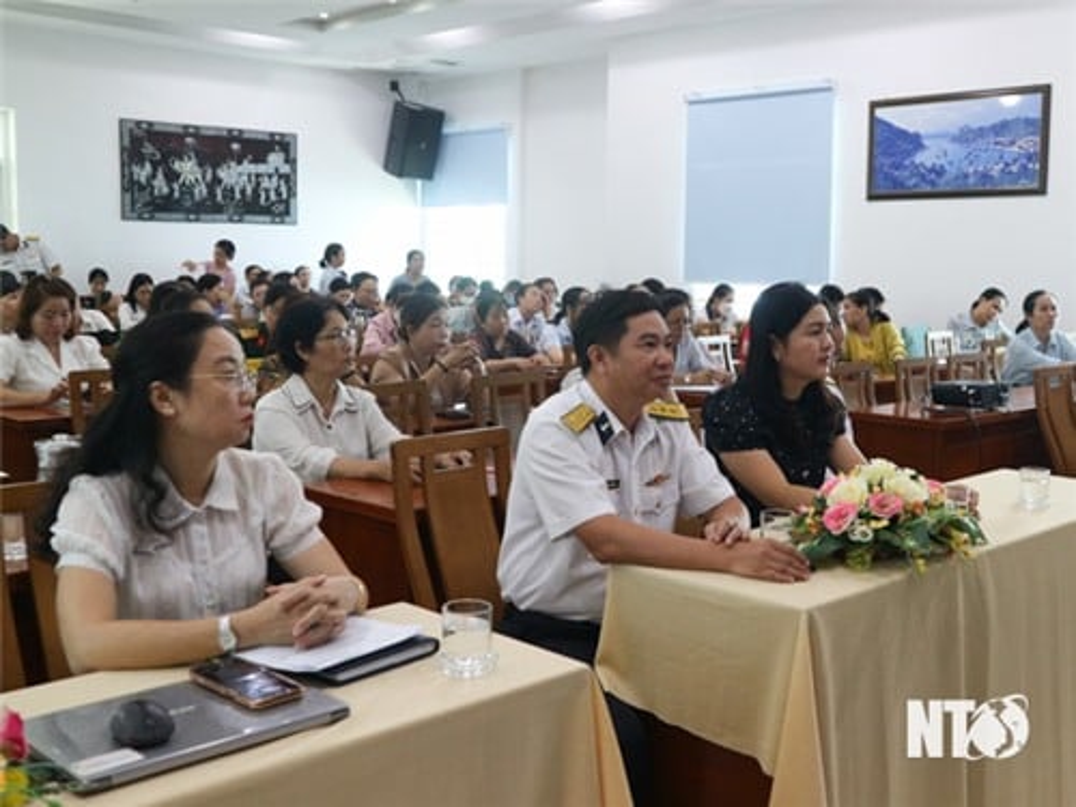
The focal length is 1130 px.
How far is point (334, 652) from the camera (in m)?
1.602
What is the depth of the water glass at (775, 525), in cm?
225.3
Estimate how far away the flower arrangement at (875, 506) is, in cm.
204.7
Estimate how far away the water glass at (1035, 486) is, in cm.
256.2
